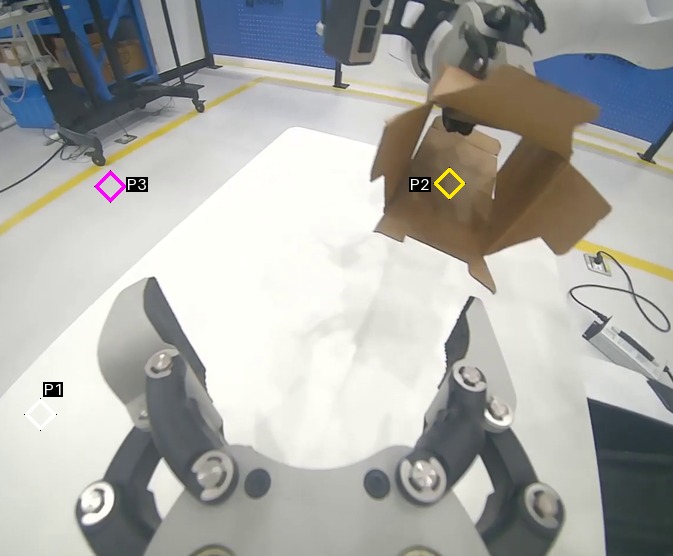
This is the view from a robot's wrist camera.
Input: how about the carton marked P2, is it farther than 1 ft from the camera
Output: no
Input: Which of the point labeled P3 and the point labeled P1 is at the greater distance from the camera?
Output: I'd go with the point labeled P3.
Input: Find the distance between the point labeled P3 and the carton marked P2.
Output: approx 6 ft
